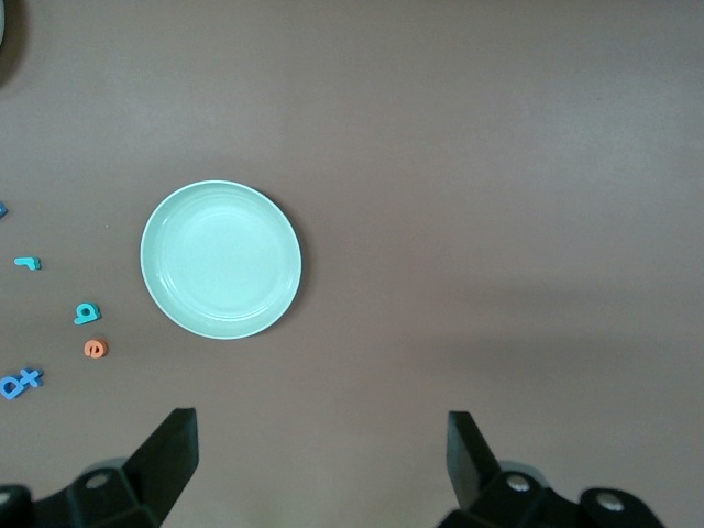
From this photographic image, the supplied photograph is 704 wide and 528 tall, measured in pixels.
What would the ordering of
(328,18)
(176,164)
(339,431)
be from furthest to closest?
(339,431) → (176,164) → (328,18)

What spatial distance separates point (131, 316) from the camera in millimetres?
563

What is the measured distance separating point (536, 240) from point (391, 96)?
25.4 centimetres

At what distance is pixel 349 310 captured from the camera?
1.826 feet

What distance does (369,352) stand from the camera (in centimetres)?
56.6

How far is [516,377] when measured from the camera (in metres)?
0.570

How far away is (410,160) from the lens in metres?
0.521

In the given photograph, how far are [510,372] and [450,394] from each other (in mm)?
86

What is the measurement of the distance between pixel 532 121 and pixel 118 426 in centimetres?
68.4

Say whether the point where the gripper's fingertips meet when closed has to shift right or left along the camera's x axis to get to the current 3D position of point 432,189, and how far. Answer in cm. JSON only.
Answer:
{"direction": "right", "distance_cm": 10.7}

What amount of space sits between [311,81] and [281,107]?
0.156 feet

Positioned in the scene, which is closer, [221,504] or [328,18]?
[328,18]

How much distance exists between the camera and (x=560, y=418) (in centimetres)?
57.9

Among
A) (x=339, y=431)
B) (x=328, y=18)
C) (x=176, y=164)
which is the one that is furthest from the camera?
(x=339, y=431)

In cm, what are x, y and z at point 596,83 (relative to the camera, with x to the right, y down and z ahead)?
(28.8, -21.8, 50.2)

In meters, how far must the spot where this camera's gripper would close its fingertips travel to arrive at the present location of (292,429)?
0.464

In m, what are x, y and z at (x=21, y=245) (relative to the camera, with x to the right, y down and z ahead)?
(-0.433, -0.026, 0.548)

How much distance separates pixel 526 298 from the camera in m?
0.550

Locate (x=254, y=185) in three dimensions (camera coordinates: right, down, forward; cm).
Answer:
(-12.5, -10.0, 52.9)

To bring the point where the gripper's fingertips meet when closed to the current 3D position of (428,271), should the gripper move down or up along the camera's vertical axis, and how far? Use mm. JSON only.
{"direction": "up", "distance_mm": 53}

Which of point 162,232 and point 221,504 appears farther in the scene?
point 221,504

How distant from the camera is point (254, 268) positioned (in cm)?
54.2

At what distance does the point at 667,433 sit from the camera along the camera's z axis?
581mm

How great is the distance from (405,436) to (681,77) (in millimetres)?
565

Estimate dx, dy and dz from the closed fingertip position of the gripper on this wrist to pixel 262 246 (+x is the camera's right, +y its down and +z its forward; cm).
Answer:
(-10.6, -8.3, 37.3)

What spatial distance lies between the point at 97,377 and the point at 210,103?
1.311 ft

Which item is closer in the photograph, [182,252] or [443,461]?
[182,252]
